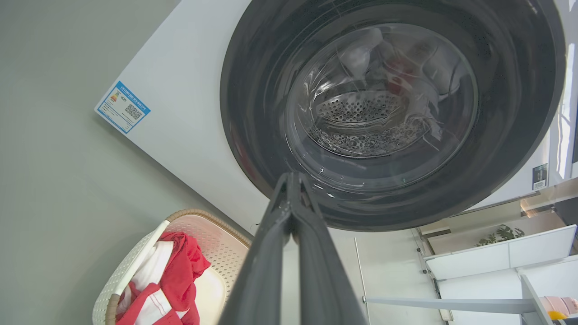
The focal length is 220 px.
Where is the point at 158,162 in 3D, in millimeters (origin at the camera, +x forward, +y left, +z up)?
(499, 300, 24)

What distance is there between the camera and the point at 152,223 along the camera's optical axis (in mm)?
471

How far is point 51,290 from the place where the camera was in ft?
1.008

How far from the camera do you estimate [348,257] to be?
4.322ft

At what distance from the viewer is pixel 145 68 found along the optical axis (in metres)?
0.348

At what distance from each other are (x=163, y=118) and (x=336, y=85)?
1.053 feet

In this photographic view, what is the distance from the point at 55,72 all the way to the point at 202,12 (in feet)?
1.202

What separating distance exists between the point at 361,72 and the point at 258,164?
233mm

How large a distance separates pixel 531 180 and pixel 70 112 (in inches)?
34.37

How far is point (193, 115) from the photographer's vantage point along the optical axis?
39.4cm

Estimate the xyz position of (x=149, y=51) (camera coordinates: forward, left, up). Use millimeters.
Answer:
(330, 216, 188)

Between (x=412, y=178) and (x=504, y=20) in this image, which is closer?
(x=504, y=20)

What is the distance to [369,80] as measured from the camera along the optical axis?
35.3 centimetres

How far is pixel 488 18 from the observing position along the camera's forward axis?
0.231m

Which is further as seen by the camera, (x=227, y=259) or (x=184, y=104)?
(x=227, y=259)

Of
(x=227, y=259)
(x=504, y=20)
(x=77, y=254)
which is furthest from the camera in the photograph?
(x=227, y=259)

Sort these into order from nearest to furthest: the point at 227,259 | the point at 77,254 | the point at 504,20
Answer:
the point at 504,20 < the point at 77,254 < the point at 227,259

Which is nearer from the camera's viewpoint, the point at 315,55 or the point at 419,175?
the point at 315,55

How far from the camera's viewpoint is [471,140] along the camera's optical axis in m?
0.341

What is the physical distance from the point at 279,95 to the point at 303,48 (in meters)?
0.076

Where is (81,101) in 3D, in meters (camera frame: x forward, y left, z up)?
(0.432, 0.426, 0.148)

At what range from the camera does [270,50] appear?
29.3 cm

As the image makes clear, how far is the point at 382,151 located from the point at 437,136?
95mm
